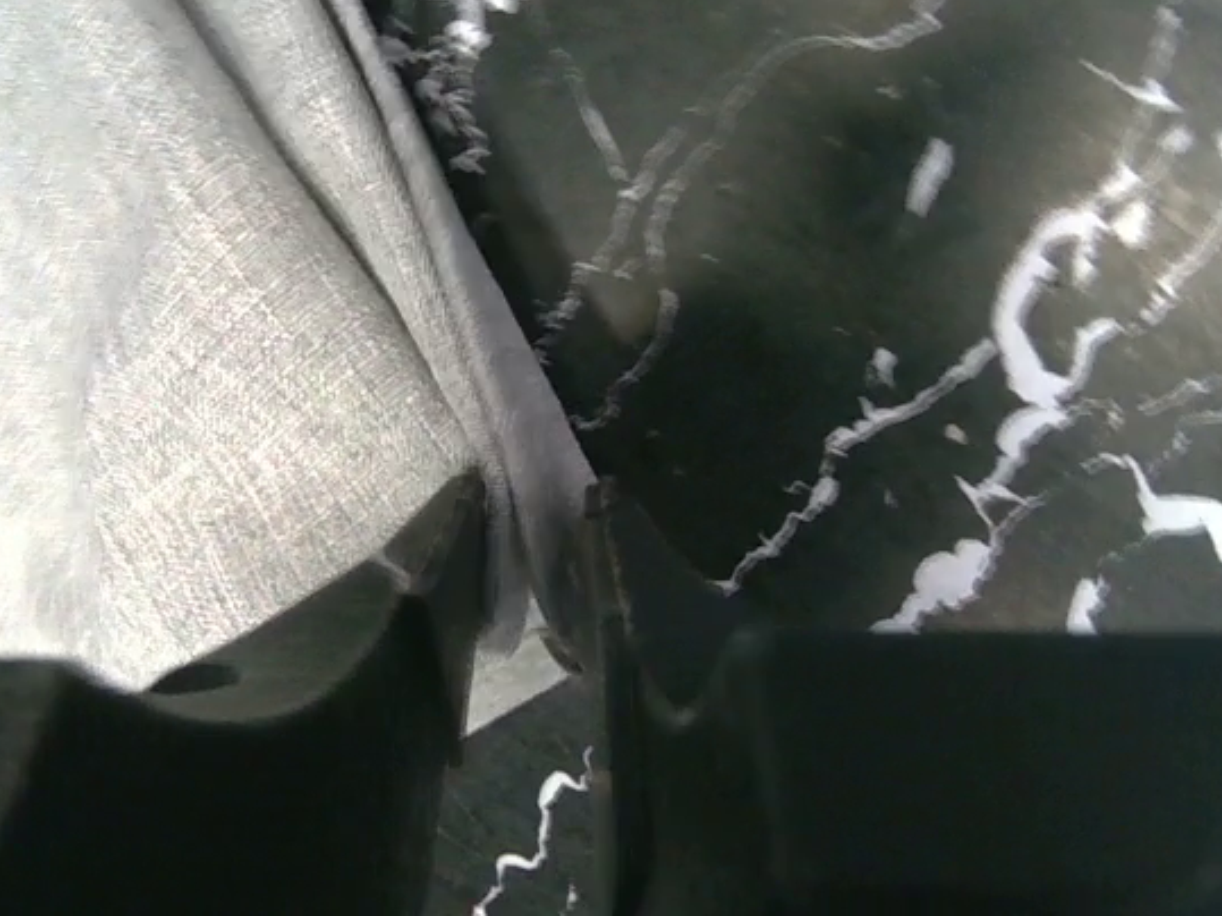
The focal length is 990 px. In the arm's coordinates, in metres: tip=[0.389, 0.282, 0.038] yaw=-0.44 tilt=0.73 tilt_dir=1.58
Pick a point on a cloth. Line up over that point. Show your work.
Cloth: at (71, 350)
Spot straight below the gripper: (557, 472)
Error right in the image ≈ -0.102 m
Error up in the image ≈ 0.013 m
Image right, in the arm's axes = (cos(yaw), sin(yaw)) = (cos(-0.44), sin(-0.44)) = (0.905, -0.426)
Image up, in the arm's axes = (-sin(yaw), cos(yaw)) = (0.426, 0.905)
Move = error right × image right + error up × image up = -0.102 × (0.905, -0.426) + 0.013 × (0.426, 0.905) = (-0.087, 0.055) m
New position = tip + move = (0.389, 0.282) + (-0.087, 0.055) = (0.302, 0.337) m
Distance to move = √((-0.087)² + 0.055²) = 0.103 m
Lined up before the move (within 0.02 m)? 0.103 ≥ 0.02, so no
